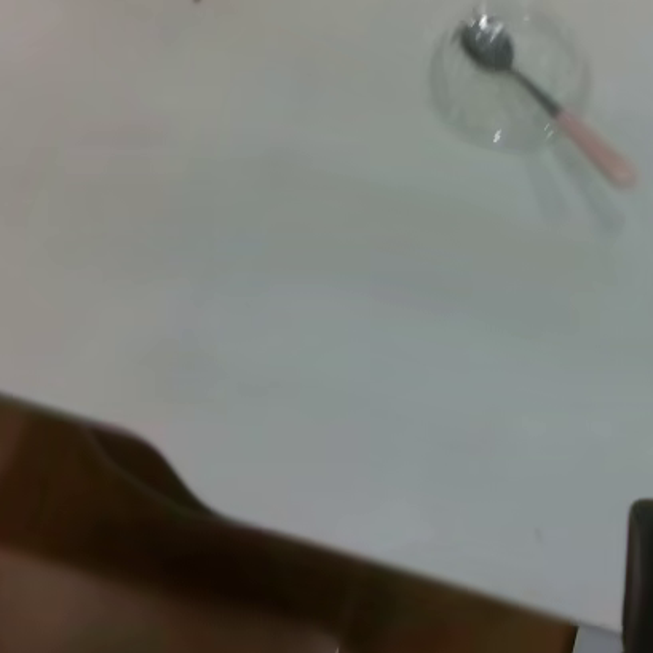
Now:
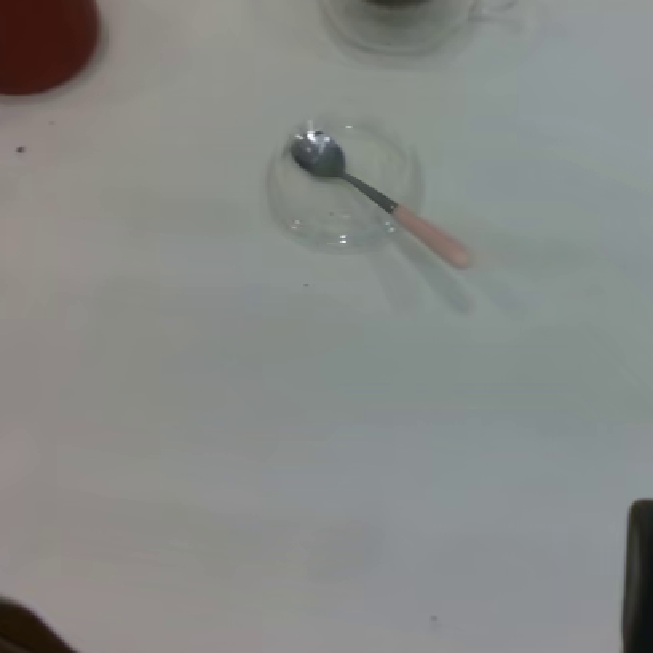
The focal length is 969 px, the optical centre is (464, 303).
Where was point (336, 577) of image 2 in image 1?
[446, 472]
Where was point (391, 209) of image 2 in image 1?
[556, 114]
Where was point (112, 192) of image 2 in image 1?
[280, 54]
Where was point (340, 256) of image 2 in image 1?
[496, 155]
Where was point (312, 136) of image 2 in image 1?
[484, 22]
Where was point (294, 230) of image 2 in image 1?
[453, 120]
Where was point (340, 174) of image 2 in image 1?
[508, 68]
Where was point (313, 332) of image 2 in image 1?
[457, 228]
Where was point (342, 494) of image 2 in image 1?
[463, 393]
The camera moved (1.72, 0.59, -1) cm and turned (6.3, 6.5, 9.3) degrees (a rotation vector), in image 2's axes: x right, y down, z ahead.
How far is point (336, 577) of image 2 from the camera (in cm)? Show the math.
Match in image 1: (446, 472)
Lens distortion: small
Corrected for the turn = (446, 472) rotated by (-6.3, -6.5, -9.3) degrees = (371, 595)
Shift in x = 371 - 336 = 35 px
Pixels from centre = 371 - 464 = -93 px
Depth = (focal length × move right - pixels from centre × move ahead) / shift = (969 × 1.72 - (-93) × (-1)) / 35 = (1666.68 - 93) / 35 = 1573.68 / 35 = 45.0 cm
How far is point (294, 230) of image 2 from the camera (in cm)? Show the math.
Match in image 1: (453, 120)
Lens distortion: small
Corrected for the turn = (453, 120) rotated by (-6.3, -6.5, -9.3) degrees = (323, 240)
Shift in x = 323 - 294 = 29 px
Pixels from centre = 323 - 464 = -141 px
Depth = (focal length × move right - pixels from centre × move ahead) / shift = (969 × 1.72 - (-141) × (-1)) / 29 = (1666.68 - 141) / 29 = 1525.68 / 29 = 52.6 cm
